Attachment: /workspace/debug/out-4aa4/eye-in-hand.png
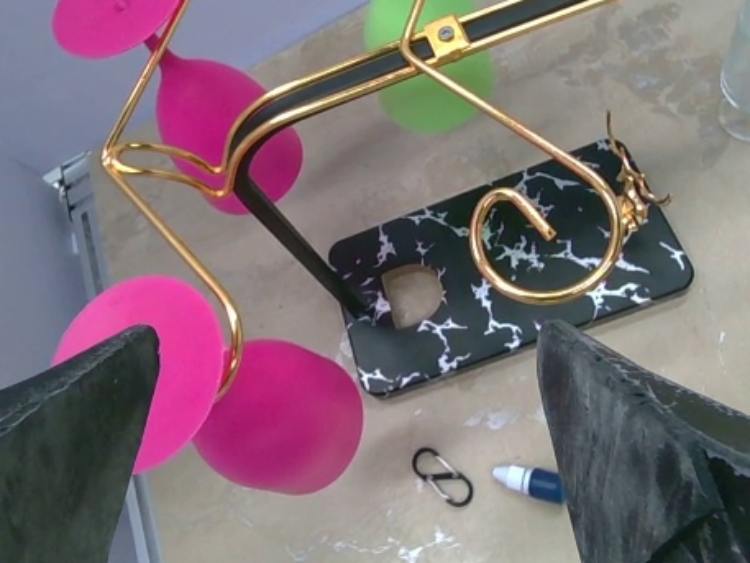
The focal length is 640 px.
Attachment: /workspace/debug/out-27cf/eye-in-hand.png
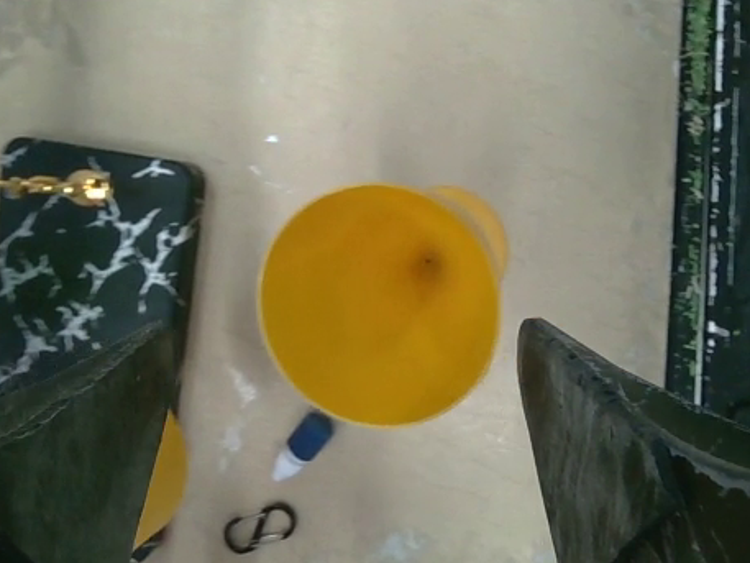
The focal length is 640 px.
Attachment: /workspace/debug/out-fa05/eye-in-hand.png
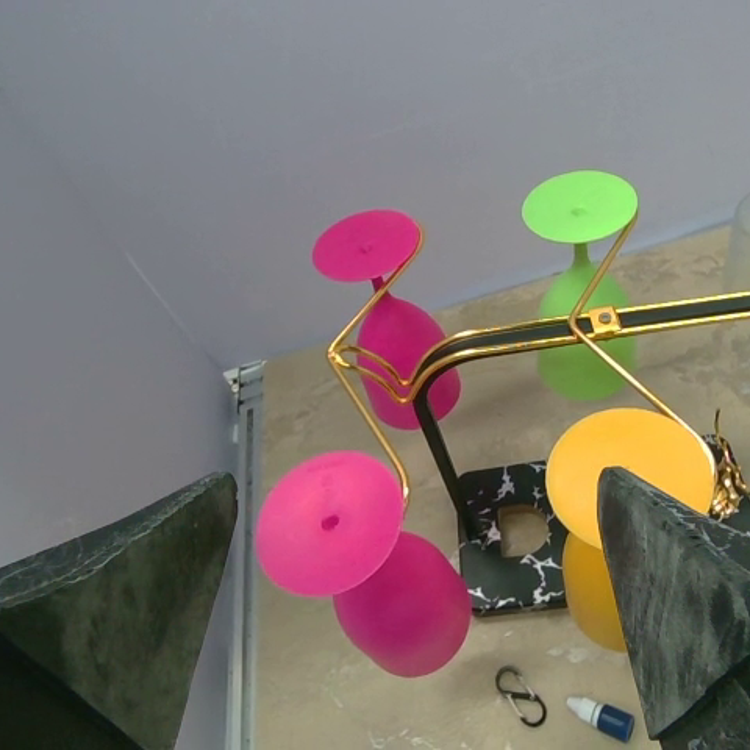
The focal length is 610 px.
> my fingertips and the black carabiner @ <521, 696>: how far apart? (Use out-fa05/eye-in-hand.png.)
42.5 centimeters
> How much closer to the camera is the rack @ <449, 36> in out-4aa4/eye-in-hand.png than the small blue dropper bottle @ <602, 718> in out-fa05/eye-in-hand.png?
18.5 centimeters
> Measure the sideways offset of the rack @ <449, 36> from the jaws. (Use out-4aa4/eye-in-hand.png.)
right by 3.9 centimeters
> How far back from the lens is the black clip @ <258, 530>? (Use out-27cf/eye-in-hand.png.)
40.5 centimeters
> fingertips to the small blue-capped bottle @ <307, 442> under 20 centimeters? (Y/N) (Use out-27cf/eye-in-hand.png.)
N
